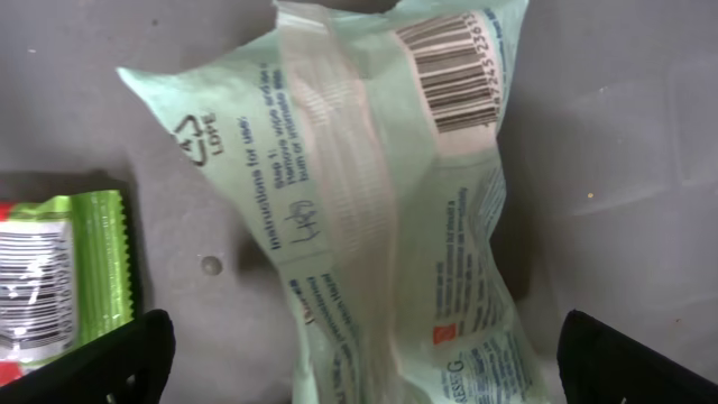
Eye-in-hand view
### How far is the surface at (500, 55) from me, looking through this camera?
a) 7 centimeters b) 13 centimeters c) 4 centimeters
a

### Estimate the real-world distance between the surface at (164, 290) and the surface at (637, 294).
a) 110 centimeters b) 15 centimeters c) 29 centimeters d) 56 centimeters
b

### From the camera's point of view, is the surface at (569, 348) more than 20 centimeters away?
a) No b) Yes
a

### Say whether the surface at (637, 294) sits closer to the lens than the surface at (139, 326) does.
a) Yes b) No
b

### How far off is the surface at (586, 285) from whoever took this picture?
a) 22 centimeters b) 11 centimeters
b

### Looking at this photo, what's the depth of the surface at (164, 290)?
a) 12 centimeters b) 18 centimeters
a

